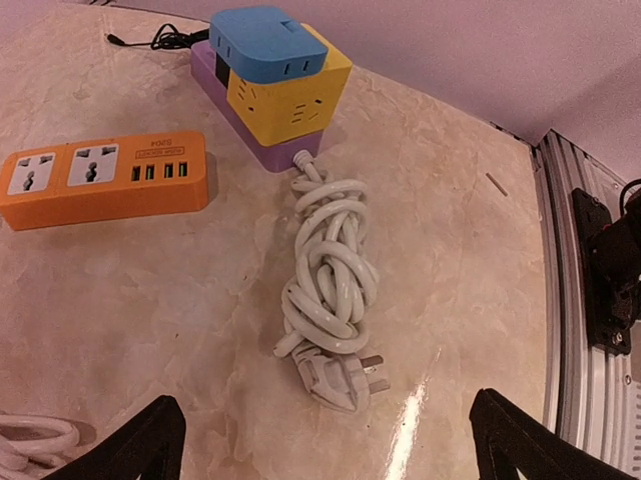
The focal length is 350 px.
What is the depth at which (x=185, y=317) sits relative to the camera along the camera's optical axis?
19.6 cm

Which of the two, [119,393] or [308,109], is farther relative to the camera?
[308,109]

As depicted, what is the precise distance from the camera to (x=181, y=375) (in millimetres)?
179

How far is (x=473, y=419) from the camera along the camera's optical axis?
3.62 inches

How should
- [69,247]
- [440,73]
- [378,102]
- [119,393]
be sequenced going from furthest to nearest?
[440,73] > [378,102] > [69,247] > [119,393]

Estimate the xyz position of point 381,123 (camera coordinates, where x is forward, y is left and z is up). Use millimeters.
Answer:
(324, -57, 112)

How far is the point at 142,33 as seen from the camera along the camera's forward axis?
1.077ft

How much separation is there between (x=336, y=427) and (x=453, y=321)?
11.1 cm

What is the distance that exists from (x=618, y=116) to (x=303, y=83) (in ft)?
1.518

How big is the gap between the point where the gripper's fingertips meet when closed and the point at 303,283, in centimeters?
9.3

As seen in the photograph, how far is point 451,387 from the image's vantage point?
0.688 feet

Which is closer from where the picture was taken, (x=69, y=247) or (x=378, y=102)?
(x=69, y=247)

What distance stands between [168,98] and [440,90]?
1.099 ft

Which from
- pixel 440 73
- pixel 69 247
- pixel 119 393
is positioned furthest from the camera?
pixel 440 73

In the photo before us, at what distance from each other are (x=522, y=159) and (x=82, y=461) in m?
0.441

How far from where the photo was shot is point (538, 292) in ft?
0.876

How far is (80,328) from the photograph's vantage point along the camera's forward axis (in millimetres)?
175

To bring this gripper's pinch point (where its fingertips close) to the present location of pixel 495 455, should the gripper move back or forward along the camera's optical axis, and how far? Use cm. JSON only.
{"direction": "back", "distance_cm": 1.7}

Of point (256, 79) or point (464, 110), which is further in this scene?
point (464, 110)

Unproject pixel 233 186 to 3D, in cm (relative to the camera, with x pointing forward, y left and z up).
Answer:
(24.9, 6.3, 3.9)

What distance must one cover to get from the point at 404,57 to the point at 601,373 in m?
0.421

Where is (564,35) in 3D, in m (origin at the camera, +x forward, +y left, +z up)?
(0.304, -0.292, 0.247)

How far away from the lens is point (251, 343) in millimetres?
198

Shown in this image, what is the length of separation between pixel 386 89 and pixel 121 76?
0.911ft

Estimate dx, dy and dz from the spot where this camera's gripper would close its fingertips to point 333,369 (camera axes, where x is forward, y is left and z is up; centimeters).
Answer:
(8.3, -0.5, -1.7)

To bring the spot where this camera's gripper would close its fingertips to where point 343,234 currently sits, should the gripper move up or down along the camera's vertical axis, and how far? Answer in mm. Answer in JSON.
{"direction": "up", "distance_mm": 54}

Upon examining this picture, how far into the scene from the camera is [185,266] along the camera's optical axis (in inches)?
8.32
